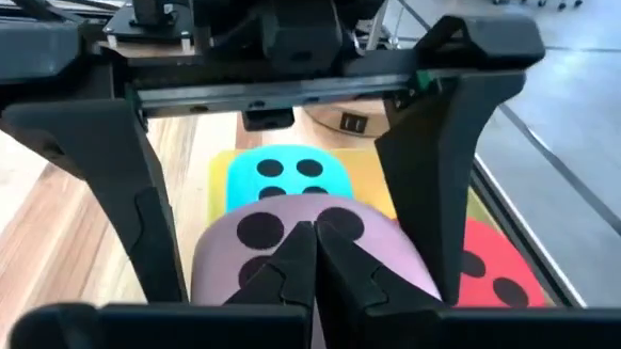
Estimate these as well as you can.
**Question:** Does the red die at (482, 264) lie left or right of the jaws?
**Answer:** right

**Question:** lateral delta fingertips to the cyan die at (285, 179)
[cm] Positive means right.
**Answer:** -0.8

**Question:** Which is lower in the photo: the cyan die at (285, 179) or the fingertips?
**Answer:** the fingertips

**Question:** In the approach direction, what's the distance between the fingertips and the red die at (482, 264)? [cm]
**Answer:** 5.7

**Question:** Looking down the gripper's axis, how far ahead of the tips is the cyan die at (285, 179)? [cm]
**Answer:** 10.2

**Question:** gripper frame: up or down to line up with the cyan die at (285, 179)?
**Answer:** down

